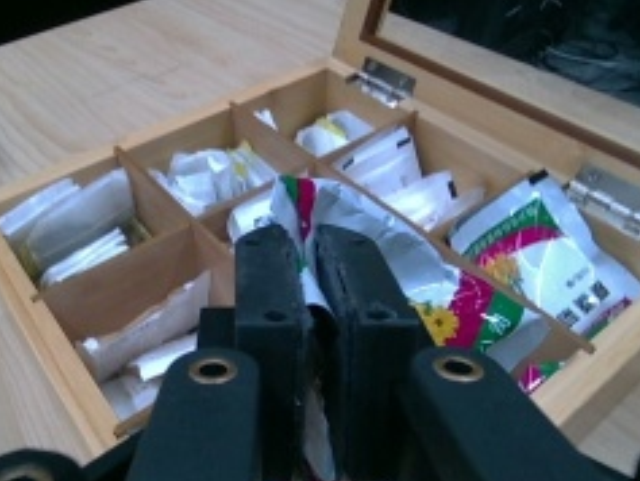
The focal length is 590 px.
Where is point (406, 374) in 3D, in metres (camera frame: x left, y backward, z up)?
(-0.011, -0.078, -0.017)

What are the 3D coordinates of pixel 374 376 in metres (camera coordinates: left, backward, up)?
(-0.007, -0.077, -0.018)

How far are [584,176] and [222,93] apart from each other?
0.963ft

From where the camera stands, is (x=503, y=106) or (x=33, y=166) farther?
(x=33, y=166)

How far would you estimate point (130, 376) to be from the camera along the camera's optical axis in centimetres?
24.2

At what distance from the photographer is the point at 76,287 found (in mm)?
221

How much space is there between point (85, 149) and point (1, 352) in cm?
17.9

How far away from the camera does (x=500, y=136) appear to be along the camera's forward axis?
0.972 ft

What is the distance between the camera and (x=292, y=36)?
551 millimetres

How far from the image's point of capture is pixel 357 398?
7.8cm

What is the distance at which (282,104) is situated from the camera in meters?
0.340

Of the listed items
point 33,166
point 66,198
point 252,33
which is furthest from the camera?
point 252,33

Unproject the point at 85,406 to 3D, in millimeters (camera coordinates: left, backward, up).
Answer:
(75, -180, -53)

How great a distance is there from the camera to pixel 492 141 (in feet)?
0.977

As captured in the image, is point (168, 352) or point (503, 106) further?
point (503, 106)

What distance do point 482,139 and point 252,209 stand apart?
4.78 inches

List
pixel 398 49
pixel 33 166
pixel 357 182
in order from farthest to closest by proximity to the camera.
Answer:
1. pixel 33 166
2. pixel 398 49
3. pixel 357 182

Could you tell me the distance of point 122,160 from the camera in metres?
0.279

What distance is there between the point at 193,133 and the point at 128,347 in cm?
12.6

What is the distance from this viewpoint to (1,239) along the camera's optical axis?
0.234m

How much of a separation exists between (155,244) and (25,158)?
227mm

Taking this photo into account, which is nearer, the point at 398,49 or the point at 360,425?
the point at 360,425

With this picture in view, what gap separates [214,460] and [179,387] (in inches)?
0.50
